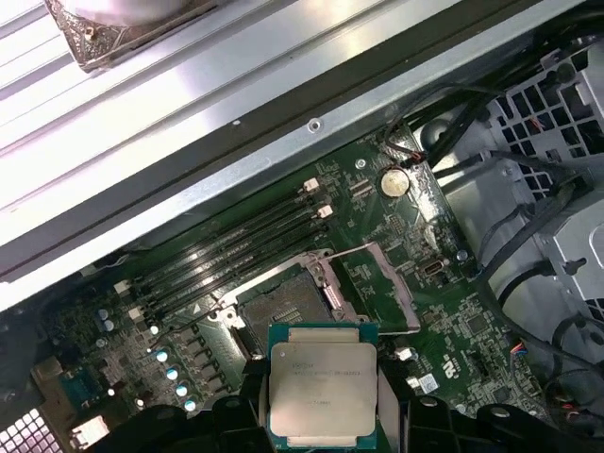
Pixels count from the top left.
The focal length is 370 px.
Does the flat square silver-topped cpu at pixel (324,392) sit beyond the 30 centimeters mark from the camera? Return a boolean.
false
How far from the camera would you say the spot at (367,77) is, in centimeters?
Looks like 12.1 centimeters.
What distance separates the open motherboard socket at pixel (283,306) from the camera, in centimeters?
The open motherboard socket at pixel (283,306) sits about 27.3 centimeters away.
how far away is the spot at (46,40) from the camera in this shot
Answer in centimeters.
29.3 centimeters from the camera.
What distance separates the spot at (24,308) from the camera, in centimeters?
It's 21.9 centimeters away.
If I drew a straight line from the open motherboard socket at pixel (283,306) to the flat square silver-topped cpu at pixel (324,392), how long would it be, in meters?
That's roughly 0.130 meters.
